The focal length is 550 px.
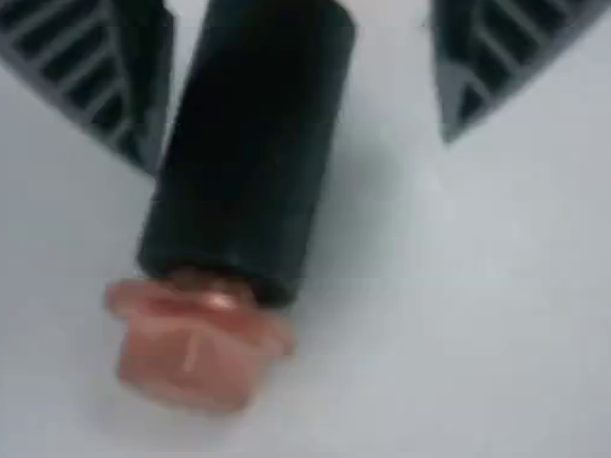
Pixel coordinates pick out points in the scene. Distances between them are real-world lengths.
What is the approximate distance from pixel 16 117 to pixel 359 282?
0.332 ft

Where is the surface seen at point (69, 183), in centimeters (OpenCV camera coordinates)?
(-6.4, -1.2, 15.0)

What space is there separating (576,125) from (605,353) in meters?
0.063

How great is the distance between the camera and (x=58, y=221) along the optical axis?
153 mm

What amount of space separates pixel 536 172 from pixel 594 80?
0.025m

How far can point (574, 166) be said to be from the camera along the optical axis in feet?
0.452

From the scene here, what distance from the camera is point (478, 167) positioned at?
0.459 ft

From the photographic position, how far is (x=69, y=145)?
147 millimetres

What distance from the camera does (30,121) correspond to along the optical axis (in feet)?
0.480

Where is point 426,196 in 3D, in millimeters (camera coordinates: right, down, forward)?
(32, -9, 143)

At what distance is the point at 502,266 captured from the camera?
0.478ft

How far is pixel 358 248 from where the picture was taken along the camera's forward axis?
0.485 feet

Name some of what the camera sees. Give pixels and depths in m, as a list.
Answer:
- white sheet (560, 348): 0.150 m

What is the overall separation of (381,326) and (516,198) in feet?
0.163

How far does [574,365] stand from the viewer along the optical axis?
151 mm
